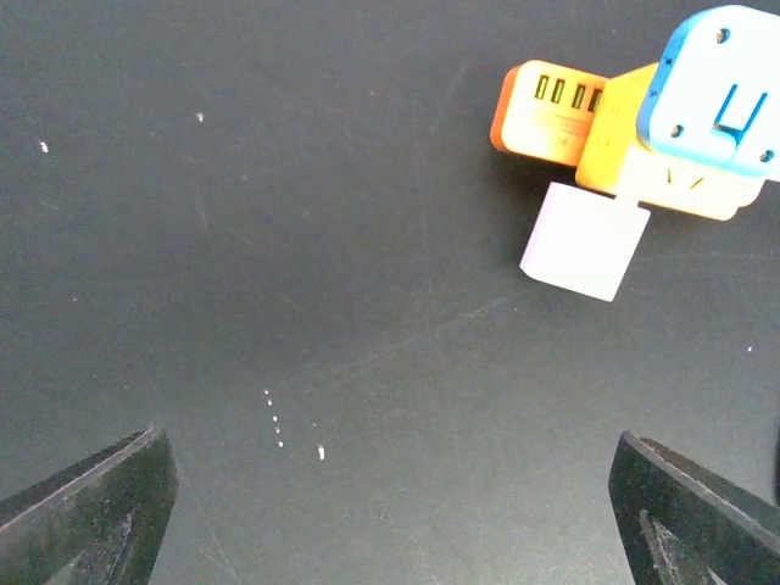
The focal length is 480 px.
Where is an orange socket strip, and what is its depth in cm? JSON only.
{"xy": [547, 110], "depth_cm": 25.9}
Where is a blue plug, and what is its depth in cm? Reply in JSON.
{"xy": [720, 85], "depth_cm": 19.1}
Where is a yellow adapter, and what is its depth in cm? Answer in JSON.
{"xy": [658, 176], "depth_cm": 21.8}
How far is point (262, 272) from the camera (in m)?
0.263
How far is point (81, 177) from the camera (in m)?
0.266
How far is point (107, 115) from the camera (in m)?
0.279
